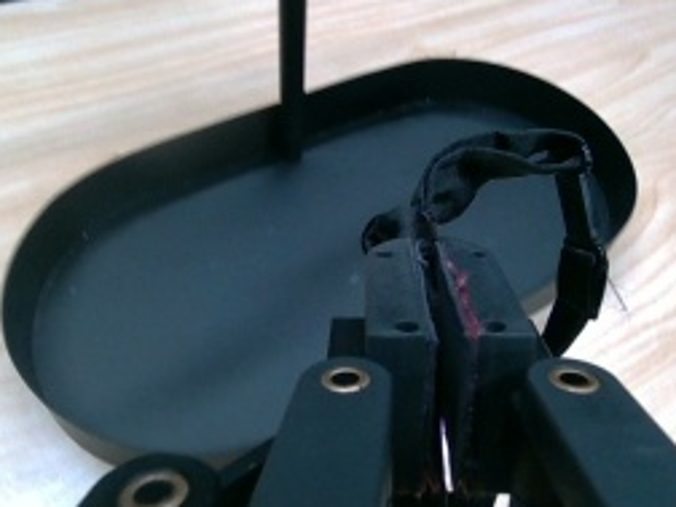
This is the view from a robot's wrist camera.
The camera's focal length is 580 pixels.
Query: how much farther is the point at <478, 46> compared to the point at <631, 178>
[1] 0.117 meters [2] 0.275 meters [3] 0.420 meters [4] 0.179 meters
Result: 1
Query: camera to the point at <604, 130> distance pls
[1] 0.172 meters [2] 0.097 meters [3] 0.304 meters
Result: 3
Query: Camera-to-point at <414, 9> range?
[1] 0.075 meters [2] 0.427 meters [3] 0.239 meters [4] 0.134 meters
Result: 2
Query: Which is at less depth: the point at <49, 240> or the point at <607, 148>?
[1] the point at <49, 240> [2] the point at <607, 148>
Result: 1
Query: Report the point-to-point distance between the point at <414, 9> and the point at <604, 130>.
[1] 0.188 meters [2] 0.111 meters
Result: 1
Query: I want to know how far the point at <433, 148> is from the point at <478, 46>.
[1] 0.122 meters [2] 0.266 meters
Result: 1
Query: How far from the point at <49, 240> is the point at <631, 178>?
[1] 0.623 meters [2] 0.412 meters [3] 0.272 meters [4] 0.943 meters
Result: 3
Query: Let me know the depth of the point at <433, 148>.
[1] 0.468 meters [2] 0.227 meters [3] 0.326 meters [4] 0.158 meters
Result: 3
